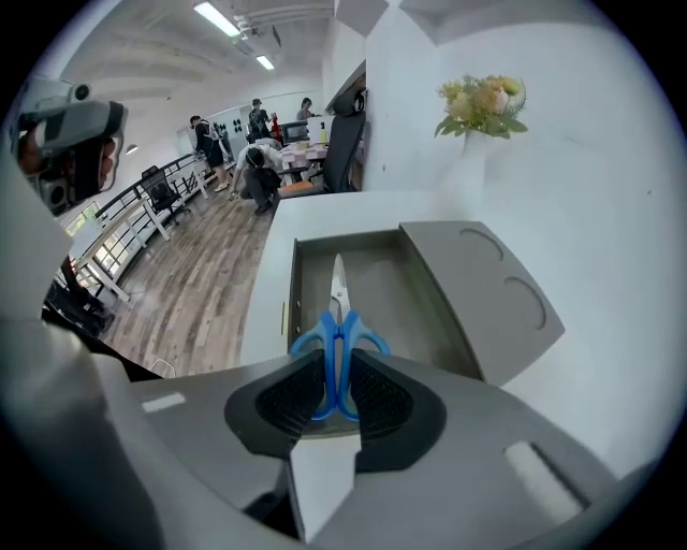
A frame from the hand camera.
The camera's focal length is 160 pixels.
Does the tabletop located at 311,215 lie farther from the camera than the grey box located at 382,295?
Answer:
yes
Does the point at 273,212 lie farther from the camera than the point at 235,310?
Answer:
yes
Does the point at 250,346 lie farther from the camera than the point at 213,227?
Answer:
no
